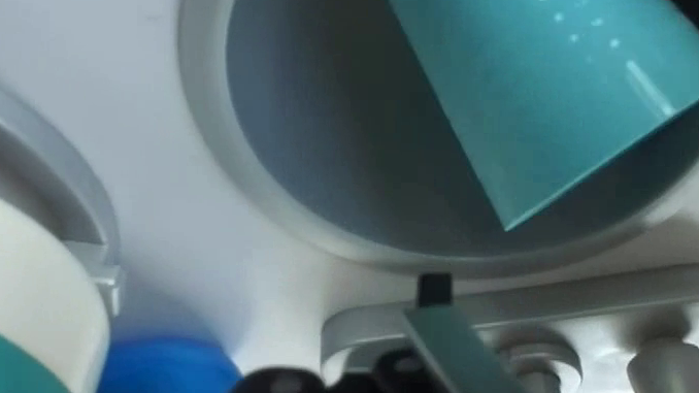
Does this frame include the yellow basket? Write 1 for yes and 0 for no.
0
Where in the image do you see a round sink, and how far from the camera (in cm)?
[205, 42], 20.2 cm
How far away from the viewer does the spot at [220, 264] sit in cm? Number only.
26.8
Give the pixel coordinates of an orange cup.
no orange cup in view
